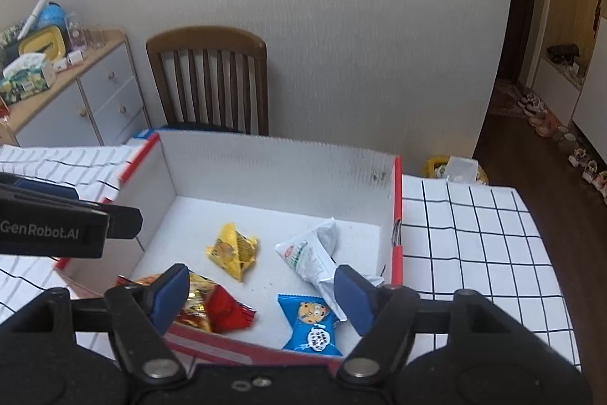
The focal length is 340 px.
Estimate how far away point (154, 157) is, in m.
0.381
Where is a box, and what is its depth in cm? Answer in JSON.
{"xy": [190, 184], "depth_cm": 42.6}
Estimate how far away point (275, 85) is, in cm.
109.5
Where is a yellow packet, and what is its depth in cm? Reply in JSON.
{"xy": [233, 251], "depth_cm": 33.9}
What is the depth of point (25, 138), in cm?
65.4
